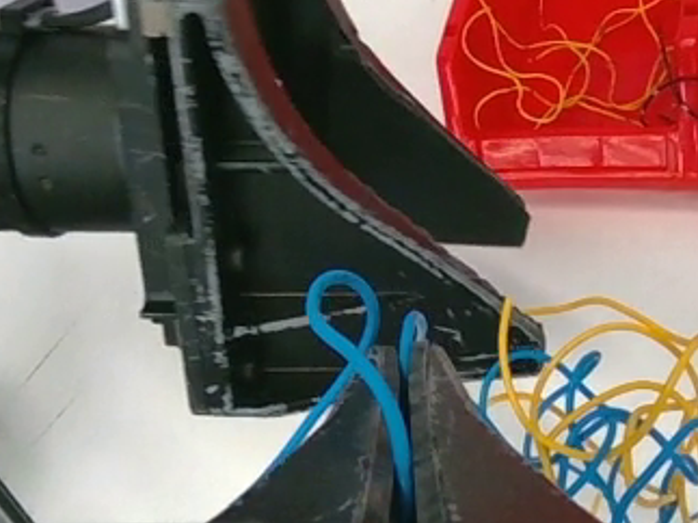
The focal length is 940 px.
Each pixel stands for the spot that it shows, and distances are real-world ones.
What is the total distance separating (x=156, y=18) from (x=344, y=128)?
10.8 centimetres

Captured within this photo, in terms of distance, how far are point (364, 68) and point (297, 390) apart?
0.111 m

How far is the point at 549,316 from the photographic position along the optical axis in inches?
17.09

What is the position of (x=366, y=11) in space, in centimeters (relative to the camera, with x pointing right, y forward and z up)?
(1.2, 59.8, 16.0)

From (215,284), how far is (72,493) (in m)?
0.342

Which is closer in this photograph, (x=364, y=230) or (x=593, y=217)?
(x=364, y=230)

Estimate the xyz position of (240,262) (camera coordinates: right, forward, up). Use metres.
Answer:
(-0.024, 0.218, 0.000)

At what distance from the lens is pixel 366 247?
0.713ft

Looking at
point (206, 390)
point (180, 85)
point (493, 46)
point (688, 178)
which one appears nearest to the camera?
point (180, 85)

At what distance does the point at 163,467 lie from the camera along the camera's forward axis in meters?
0.494

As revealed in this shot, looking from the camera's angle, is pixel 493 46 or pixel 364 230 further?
pixel 493 46

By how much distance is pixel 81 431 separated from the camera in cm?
53.0

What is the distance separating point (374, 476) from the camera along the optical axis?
9.2 centimetres

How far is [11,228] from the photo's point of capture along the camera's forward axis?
24.7 cm

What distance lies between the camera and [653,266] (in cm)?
42.4

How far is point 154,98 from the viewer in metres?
0.201

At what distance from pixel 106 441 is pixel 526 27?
12.62 inches
